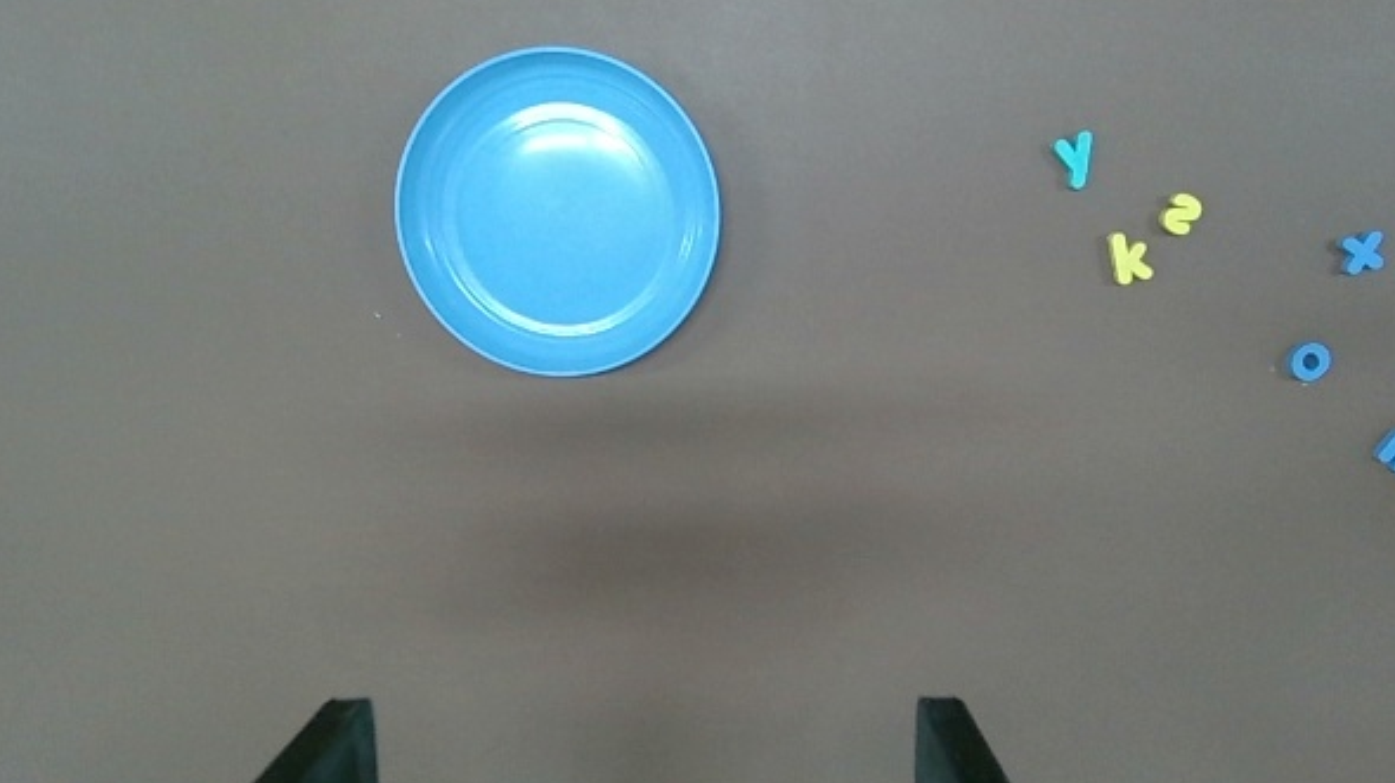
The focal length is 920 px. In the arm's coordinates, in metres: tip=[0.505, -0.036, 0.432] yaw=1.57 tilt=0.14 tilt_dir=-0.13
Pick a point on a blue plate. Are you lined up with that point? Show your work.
Blue plate: at (554, 190)
Where the gripper would land: (703, 314)
Error right in the picture ≈ -0.090 m
Error up in the picture ≈ 0.081 m
Picture right, in the arm's axes = (cos(yaw), sin(yaw)) = (cos(1.57), sin(1.57)) = (0.001, 1.000)
Picture up, in the arm's axes = (-sin(yaw), cos(yaw)) = (-1.000, 0.001)
Move = error right * picture right + error up * picture up = -0.090 * (0.001, 1.000) + 0.081 * (-1.000, 0.001) = (-0.081, -0.090) m
Goal = tip + move = (0.505, -0.036) + (-0.081, -0.090) = (0.424, -0.126) m
Length of the move = sqrt((-0.081)^2 + (-0.090)^2) = 0.121 m
Lined up (within 0.02 m)? 0.121 >= 0.02, so no
